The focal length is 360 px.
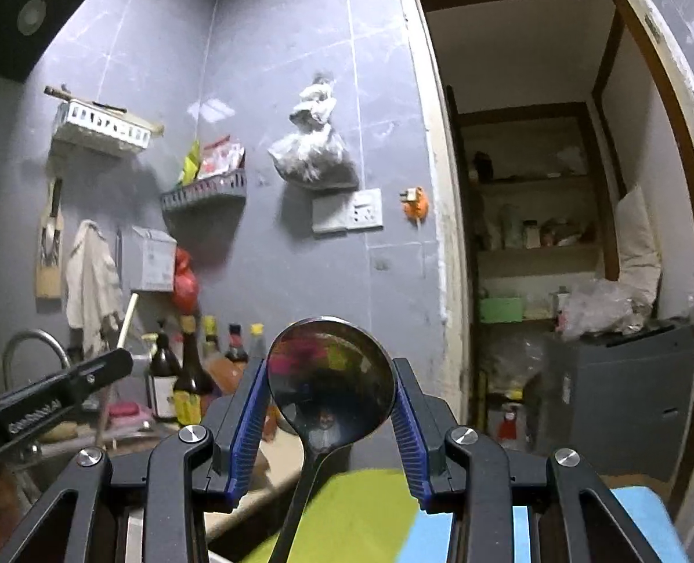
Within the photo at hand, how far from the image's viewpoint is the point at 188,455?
7.0 cm

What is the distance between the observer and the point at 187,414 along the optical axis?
0.715 m

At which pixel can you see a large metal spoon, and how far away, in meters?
(329,385), 0.107 meters

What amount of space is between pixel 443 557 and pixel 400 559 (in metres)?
0.048

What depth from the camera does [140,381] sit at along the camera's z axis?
817 mm

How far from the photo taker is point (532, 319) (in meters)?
1.692

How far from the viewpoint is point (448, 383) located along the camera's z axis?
72.1cm

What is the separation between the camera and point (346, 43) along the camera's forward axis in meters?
0.832

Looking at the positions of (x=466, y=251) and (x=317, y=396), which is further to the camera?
(x=466, y=251)

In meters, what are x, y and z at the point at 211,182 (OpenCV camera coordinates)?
(-0.346, -0.255, 0.847)

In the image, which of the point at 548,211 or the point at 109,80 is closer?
the point at 109,80

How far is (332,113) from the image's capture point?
84.1 cm

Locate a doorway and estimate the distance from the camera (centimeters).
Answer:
(559, 234), 173.3 centimeters

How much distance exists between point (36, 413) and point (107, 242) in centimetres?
84.5

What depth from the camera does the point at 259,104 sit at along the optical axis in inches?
37.13

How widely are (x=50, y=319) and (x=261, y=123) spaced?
0.771 metres

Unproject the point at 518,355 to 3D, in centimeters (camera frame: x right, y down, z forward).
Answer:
(93.6, 40.1, 175.8)

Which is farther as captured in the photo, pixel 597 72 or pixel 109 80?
pixel 597 72

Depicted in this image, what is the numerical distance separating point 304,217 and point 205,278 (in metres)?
0.369

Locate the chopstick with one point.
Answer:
[127, 319]
